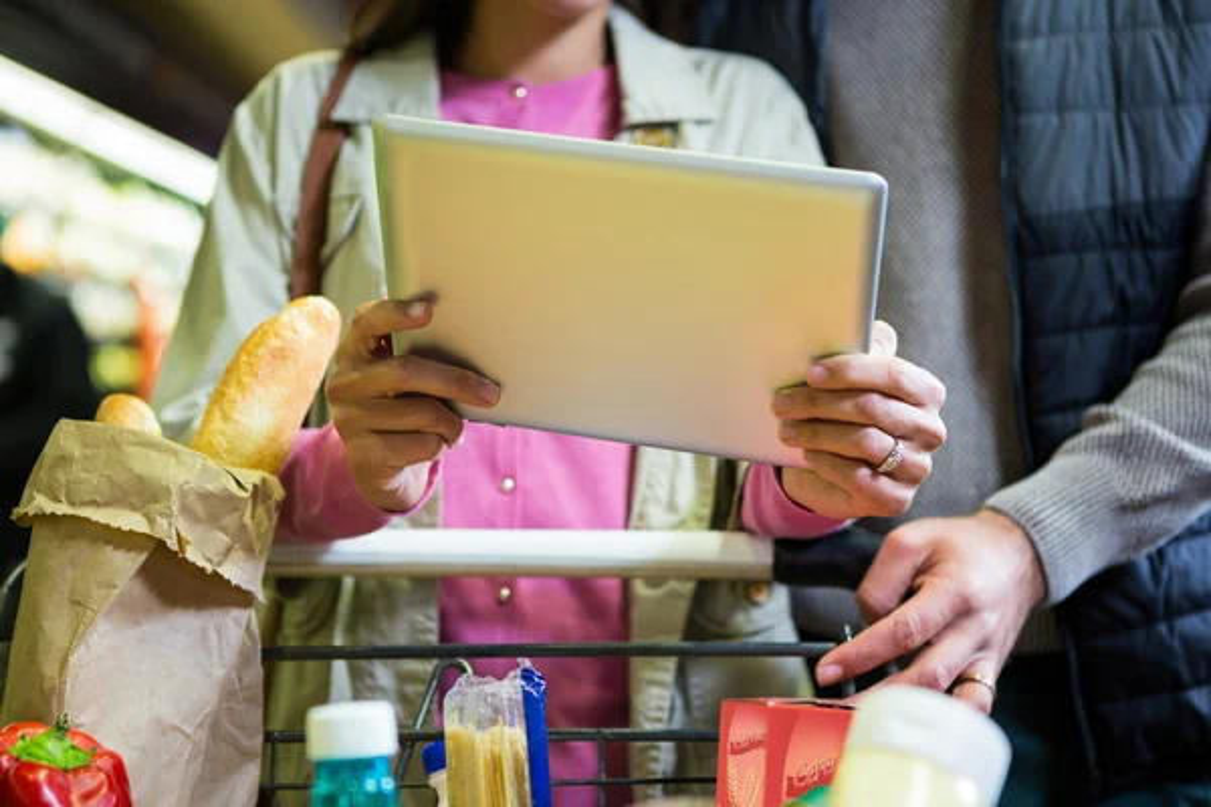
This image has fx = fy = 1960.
Between the surface at 1199,224 and the crumpled paper bag top at 158,497, the distance is 688 millimeters.
Comparing the cart handle with the surface at 959,71, the nearer to the camera is the cart handle.
From the viewpoint, the baguette at 269,388 is farther than the tablet at 628,279 by approximately 142 millimeters.
From the lens, the crumpled paper bag top at 158,497 is about 933 millimeters away.
Going straight from the cart metal bar at 556,650 to the cart handle at 578,557 covers 85 millimeters.
